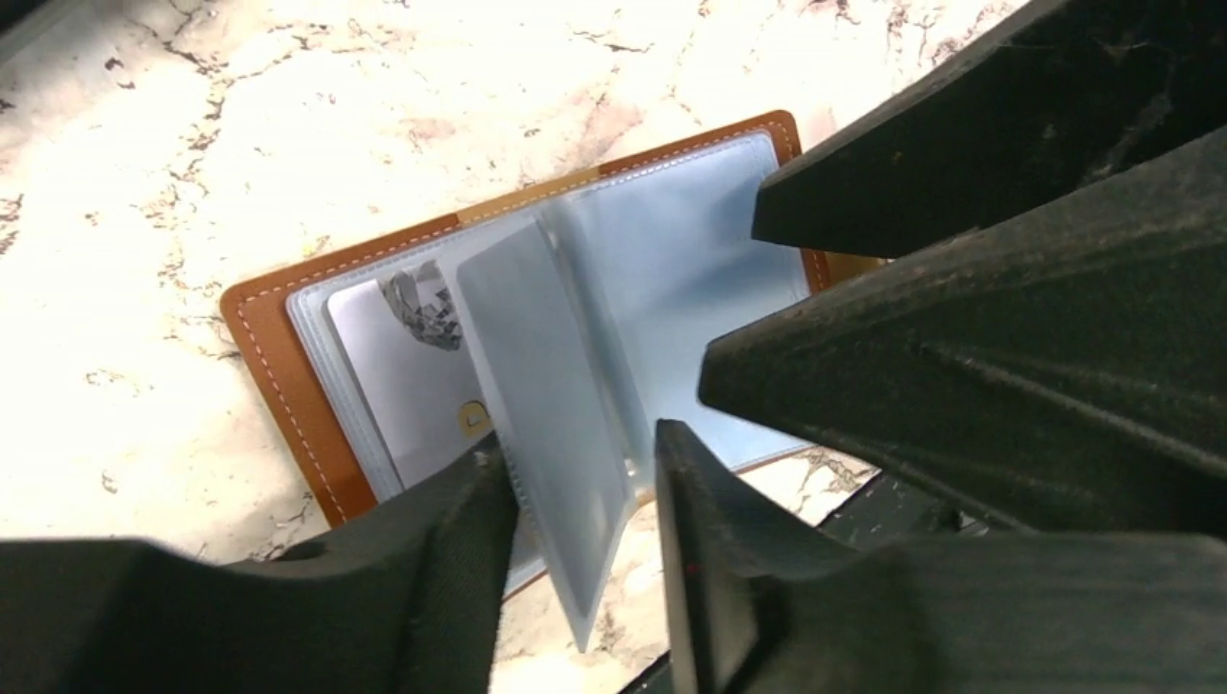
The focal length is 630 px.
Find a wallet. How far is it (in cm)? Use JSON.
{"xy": [521, 318], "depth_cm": 13.7}
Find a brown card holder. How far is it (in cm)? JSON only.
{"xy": [253, 300], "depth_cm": 13.4}
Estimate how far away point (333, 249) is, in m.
0.148
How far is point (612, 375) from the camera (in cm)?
17.9
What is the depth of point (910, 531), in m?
0.290
